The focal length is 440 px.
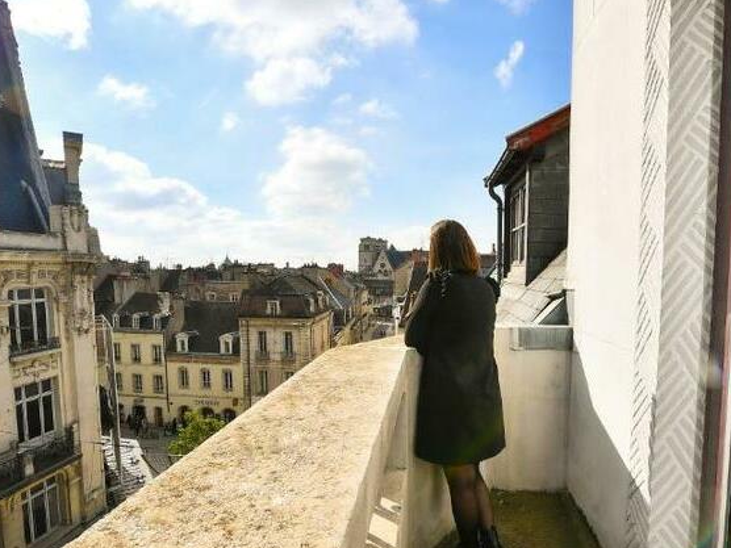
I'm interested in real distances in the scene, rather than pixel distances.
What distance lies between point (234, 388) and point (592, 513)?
97.0 feet

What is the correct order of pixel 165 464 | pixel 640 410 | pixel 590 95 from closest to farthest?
pixel 640 410 < pixel 590 95 < pixel 165 464

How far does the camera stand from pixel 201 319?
31803mm

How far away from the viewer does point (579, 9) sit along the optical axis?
3288mm

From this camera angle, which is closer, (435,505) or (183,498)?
(183,498)

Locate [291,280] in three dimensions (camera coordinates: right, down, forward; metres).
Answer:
(-4.82, 0.50, 31.24)

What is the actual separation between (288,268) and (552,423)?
44780 mm

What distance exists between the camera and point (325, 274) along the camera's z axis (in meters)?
40.4

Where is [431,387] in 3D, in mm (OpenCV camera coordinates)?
(404, 664, 2543)

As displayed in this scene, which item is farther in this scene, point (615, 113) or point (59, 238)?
point (59, 238)

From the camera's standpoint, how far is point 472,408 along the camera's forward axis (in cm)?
249

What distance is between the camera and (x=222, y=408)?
3044 centimetres

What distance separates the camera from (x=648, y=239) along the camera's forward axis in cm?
197

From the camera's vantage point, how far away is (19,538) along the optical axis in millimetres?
14603

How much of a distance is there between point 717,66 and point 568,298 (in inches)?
80.6

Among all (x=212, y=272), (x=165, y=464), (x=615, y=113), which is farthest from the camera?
(x=212, y=272)

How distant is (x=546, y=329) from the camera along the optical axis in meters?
3.38

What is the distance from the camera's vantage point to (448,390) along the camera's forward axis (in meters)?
2.51

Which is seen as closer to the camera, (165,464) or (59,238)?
(59,238)

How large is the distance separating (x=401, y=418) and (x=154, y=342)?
32.6m

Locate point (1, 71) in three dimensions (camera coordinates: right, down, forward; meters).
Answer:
(-13.35, -7.54, 18.59)

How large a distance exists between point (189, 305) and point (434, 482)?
31.9 metres

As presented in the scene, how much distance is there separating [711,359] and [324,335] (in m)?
30.4
